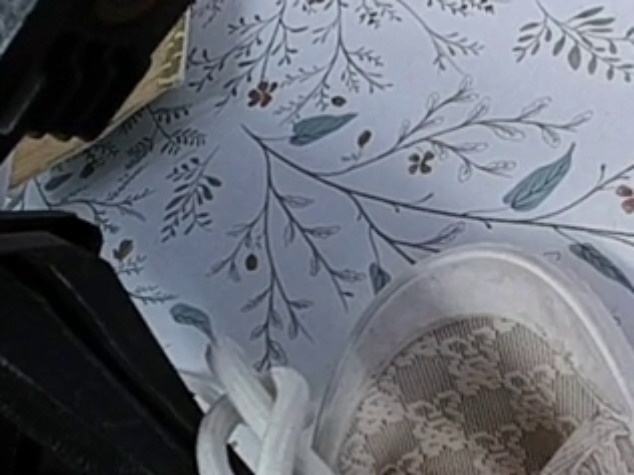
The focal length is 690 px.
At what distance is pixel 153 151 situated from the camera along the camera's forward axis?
36.1cm

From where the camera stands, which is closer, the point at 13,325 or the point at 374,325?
the point at 13,325

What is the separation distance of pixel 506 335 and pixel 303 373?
97 mm

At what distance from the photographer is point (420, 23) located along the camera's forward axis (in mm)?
319

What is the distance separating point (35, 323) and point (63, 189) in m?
0.302

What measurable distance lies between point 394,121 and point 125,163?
0.159 meters

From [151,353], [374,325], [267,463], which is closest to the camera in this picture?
[267,463]

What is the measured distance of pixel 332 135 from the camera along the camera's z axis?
30.2 cm

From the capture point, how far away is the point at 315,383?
235mm

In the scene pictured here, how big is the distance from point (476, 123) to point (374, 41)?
0.085 meters

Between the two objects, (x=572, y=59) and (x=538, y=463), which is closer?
(x=538, y=463)

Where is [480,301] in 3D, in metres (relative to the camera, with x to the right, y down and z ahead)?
(0.040, 0.016, 0.165)

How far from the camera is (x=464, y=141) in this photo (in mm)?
265

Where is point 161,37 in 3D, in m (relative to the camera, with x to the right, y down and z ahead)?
(-0.028, -0.036, 0.118)

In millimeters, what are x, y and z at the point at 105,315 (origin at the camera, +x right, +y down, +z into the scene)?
(-38, 14, 117)

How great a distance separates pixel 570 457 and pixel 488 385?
0.102ft

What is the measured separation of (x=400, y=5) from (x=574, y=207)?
0.521ft

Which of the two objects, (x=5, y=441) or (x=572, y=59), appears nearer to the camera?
(x=5, y=441)

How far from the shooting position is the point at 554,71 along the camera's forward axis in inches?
10.37

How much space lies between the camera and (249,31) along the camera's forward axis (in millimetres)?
383

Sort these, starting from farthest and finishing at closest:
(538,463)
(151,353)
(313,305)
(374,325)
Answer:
(313,305)
(374,325)
(538,463)
(151,353)

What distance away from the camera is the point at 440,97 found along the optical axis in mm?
284

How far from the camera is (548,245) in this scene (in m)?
0.223
